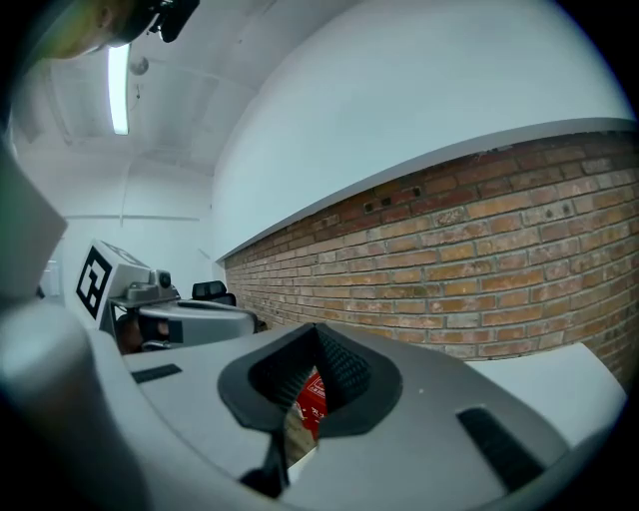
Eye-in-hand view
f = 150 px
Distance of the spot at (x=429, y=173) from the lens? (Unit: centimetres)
42.5
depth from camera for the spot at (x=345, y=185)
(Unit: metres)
0.502
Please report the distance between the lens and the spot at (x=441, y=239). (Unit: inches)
16.4
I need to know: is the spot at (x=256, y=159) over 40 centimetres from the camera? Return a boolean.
true
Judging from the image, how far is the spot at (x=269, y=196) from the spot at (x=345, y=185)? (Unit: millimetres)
535
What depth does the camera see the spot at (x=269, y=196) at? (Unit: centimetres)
85.3
